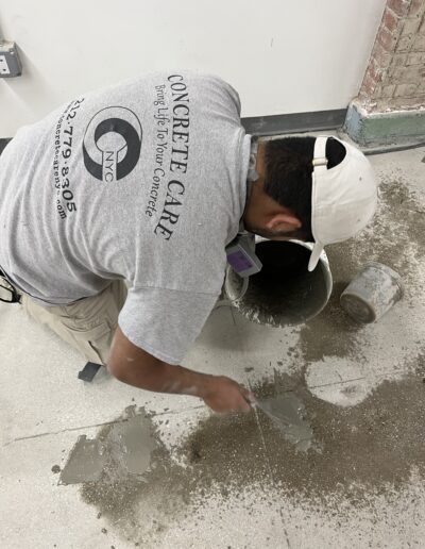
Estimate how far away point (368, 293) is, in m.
1.47
